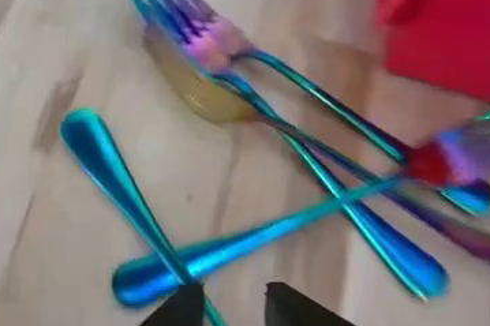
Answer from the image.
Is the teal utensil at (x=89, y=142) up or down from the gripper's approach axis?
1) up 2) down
1

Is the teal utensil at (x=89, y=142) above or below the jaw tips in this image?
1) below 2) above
2

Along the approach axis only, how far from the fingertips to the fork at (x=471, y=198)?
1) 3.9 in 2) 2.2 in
1

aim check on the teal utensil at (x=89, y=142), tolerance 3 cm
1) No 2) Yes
1

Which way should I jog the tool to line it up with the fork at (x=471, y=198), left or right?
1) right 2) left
1

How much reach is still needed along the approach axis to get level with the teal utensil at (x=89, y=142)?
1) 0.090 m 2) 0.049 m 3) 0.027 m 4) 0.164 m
1

